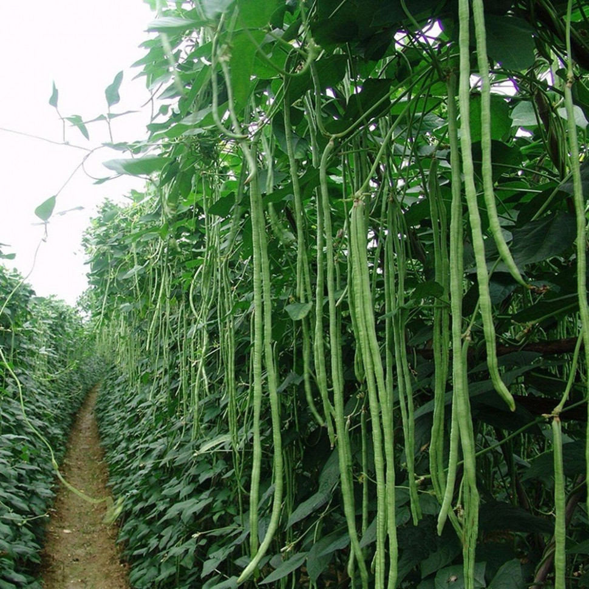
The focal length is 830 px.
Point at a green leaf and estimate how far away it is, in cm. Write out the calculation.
Pixel: (243, 65)
Edges: (238, 112), (246, 33)
Span in the image = sqrt((246 - 238)**2 + (112 - 33)**2) = 79 px
Actual span ~ 10.6 cm
Depth = focal length * actual span / span in the image = 830 * 10.6 / 79 = 111.4 cm
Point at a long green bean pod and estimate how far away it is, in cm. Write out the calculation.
Pixel: (336, 368)
Edges: (326, 146), (363, 583)
Span in the image = sqrt((363 - 326)**2 + (583 - 146)**2) = 439 px
Actual span ~ 56.2 cm
Depth = focal length * actual span / span in the image = 830 * 56.2 / 439 = 106.3 cm
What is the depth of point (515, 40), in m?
1.061
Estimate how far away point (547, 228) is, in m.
1.175
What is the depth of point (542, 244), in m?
1.157
